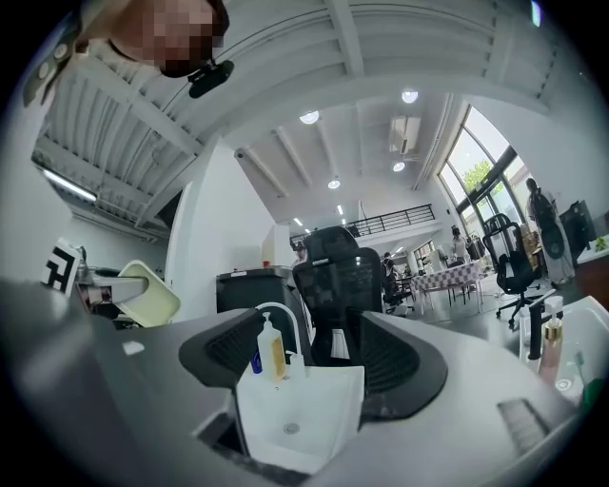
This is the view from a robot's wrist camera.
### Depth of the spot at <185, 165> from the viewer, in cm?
130.5 cm

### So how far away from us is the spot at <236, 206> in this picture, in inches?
91.9 in

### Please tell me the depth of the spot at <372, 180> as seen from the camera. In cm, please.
555.5 cm

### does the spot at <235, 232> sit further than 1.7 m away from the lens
Yes

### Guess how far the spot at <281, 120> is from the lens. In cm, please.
109.2 cm

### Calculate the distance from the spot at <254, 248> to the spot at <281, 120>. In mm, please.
2141 mm

